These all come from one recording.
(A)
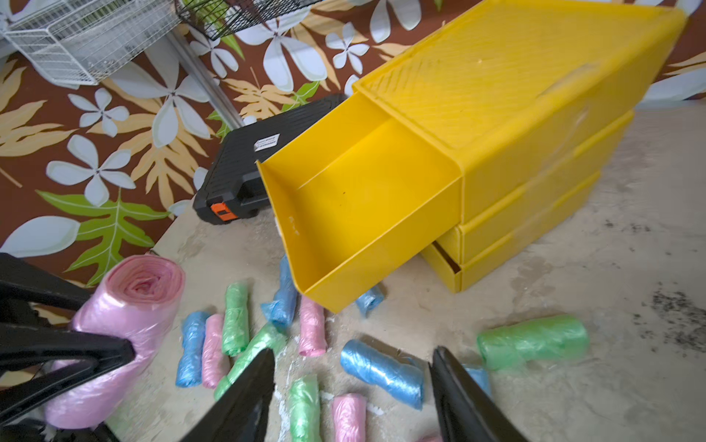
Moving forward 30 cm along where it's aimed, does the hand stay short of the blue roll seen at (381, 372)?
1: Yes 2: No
2
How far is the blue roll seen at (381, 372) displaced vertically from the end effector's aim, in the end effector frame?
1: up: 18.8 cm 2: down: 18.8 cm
2
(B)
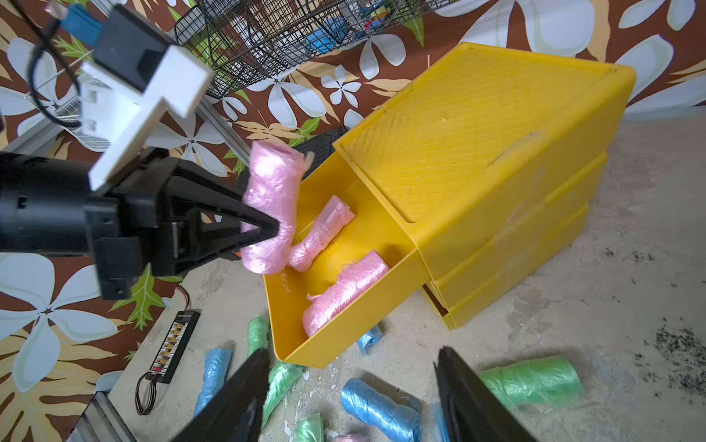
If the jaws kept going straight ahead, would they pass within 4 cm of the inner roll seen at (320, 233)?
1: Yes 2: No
2
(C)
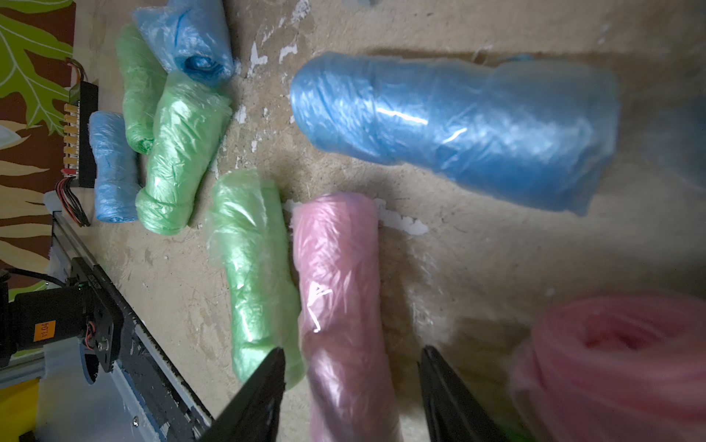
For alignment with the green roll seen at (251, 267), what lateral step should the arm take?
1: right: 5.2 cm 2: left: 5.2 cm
2
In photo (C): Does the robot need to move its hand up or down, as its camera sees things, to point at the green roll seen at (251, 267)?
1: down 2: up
2
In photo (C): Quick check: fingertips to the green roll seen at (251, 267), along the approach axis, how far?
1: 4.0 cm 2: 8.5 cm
1
